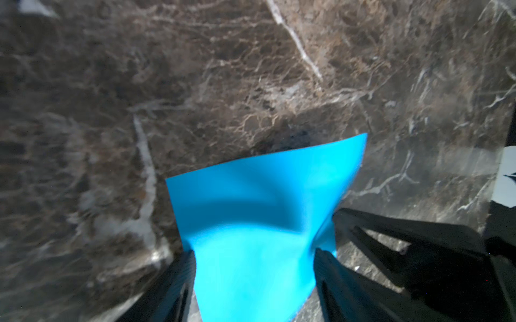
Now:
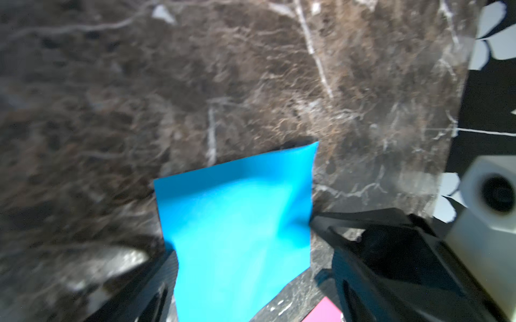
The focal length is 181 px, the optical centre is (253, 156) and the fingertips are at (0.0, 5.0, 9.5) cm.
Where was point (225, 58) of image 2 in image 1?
[144, 50]
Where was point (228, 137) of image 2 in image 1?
[170, 149]
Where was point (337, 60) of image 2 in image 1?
[322, 26]
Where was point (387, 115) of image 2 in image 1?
[411, 87]
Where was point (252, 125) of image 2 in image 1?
[203, 130]
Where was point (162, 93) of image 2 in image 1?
[58, 110]
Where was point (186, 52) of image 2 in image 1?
[83, 52]
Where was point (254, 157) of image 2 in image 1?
[212, 167]
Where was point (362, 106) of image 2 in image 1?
[369, 82]
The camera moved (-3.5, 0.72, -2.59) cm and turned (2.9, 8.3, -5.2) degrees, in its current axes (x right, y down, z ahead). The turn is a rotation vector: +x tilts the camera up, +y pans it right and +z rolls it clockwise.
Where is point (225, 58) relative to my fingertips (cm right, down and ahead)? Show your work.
Match in image 1: (144, 50)
Lens distortion: small
With the camera's turn undone = (144, 50) rotated by (-2.9, -8.3, 5.2) degrees = (120, 41)
Parallax in x = 120 − 225 = -105 px
Pixels from centre = 120 − 253 = -133 px
Depth = (focal length × move right − pixels from centre × move ahead) ÷ parallax = (181 × (-3.5) − (-133) × (-2.59)) ÷ (-105) = (-633.5 − 344.47) ÷ (-105) = -977.97 ÷ (-105) = 9.3 cm
Right of the camera ≈ -1.5 cm
Down from the camera ≈ -4.7 cm
From the fingertips = (right, down, depth) − fingertips = (-1.5, -4.7, 9.3) − (0.0, 5.0, 9.5) = (-1.5, -9.7, -0.2) cm
Would closing now pinch that exact spot? no
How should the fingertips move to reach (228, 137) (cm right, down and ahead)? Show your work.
Match in image 1: (170, 149)
Lens distortion: small
With the camera's turn undone = (170, 149) rotated by (-2.9, -8.3, 5.2) degrees = (137, 149)
Parallax in x = 137 − 228 = -91 px
Pixels from centre = 137 − 253 = -116 px
Depth = (focal length × move right − pixels from centre × move ahead) ÷ parallax = (181 × (-3.5) − (-116) × (-2.59)) ÷ (-91) = (-633.5 − 300.44) ÷ (-91) = -933.94 ÷ (-91) = 10.3 cm
Right of the camera = (x − centre x) × depth ÷ focal length = (228 − 253) × 10.3 ÷ 181 = -1.4 cm
Down from the camera = (y − centre y) × depth ÷ focal length = (137 − 156) × 10.3 ÷ 181 = -1.1 cm
From the fingertips = (right, down, depth) − fingertips = (-1.4, -1.1, 10.3) − (0.0, 5.0, 9.5) = (-1.4, -6.1, 0.8) cm
Would closing now pinch that exact spot? no
